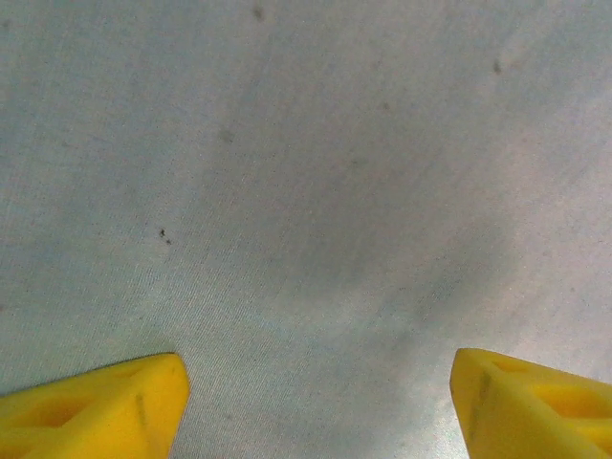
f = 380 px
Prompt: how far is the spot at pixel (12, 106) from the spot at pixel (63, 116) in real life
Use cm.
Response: 0.8

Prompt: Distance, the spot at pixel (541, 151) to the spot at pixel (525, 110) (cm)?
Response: 1.1

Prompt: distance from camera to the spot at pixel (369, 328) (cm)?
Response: 9.6

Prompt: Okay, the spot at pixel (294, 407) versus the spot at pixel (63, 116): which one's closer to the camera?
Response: spot at pixel (63, 116)

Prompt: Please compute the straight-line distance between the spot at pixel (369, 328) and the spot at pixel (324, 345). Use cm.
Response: 1.2

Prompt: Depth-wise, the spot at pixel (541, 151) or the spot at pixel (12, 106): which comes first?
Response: spot at pixel (12, 106)

